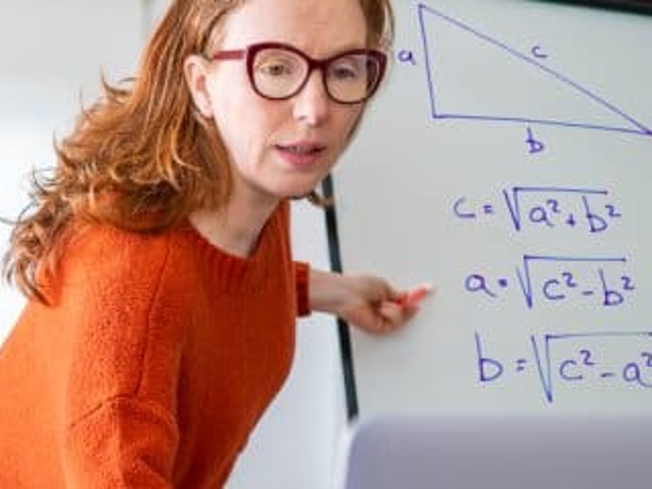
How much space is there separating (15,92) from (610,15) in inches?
86.4

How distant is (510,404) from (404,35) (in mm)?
435

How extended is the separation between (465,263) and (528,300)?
0.30 feet

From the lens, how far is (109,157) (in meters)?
0.88

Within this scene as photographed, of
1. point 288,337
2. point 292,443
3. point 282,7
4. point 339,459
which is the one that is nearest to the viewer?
point 339,459

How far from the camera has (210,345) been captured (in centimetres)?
86

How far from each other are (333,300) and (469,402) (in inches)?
8.3

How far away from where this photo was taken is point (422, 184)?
4.49ft

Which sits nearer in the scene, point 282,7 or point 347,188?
point 282,7

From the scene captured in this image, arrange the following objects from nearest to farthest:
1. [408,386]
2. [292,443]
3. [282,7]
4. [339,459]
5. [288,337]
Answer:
1. [339,459]
2. [282,7]
3. [288,337]
4. [408,386]
5. [292,443]

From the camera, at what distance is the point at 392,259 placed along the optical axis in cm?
133

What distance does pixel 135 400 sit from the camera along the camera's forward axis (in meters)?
0.75

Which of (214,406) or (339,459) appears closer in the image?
(339,459)

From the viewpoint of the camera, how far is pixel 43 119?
3.39 meters

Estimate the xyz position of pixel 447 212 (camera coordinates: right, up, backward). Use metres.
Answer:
(0.13, 0.04, -1.37)

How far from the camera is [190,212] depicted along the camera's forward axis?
0.85m

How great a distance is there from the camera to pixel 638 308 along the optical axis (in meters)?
1.48

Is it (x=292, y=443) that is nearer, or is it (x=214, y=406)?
(x=214, y=406)

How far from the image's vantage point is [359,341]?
127cm

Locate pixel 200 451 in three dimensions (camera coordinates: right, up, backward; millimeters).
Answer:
(-95, -158, -913)

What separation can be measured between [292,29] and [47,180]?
0.88 feet

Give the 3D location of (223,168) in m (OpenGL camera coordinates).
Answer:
(-0.07, 0.05, -0.86)

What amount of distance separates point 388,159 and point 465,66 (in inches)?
6.6
